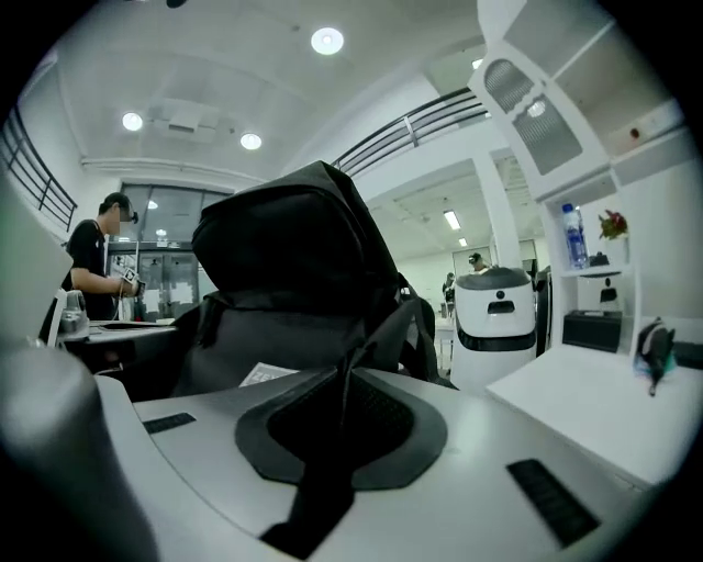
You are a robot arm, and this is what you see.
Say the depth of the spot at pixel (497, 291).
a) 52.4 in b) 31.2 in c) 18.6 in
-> b
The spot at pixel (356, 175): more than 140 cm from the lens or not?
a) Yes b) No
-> a
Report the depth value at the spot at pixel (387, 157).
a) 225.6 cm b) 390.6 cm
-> a
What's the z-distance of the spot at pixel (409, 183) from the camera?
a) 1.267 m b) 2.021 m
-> b
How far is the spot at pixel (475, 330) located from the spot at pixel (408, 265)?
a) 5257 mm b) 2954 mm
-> a
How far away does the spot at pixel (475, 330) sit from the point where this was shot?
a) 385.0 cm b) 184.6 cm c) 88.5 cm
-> c
